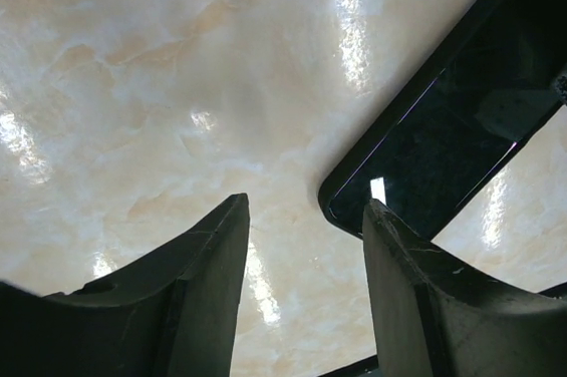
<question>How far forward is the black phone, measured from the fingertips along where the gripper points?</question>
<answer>The approach-axis offset between the TCP and the black phone is 6.6 cm.</answer>
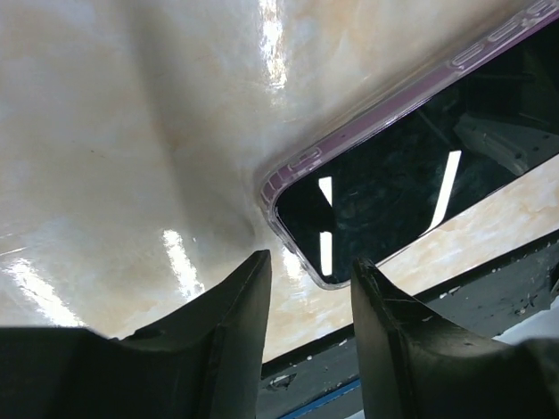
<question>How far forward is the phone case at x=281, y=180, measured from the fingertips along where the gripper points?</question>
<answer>The approach-axis offset between the TCP and the phone case is 1.4 cm.</answer>
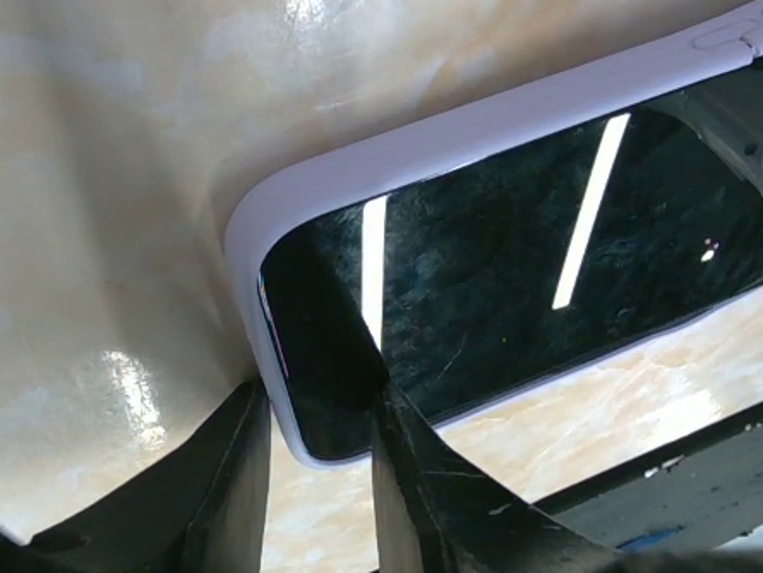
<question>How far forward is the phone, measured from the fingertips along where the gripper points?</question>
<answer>The approach-axis offset between the TCP and the phone is 0.9 cm.</answer>
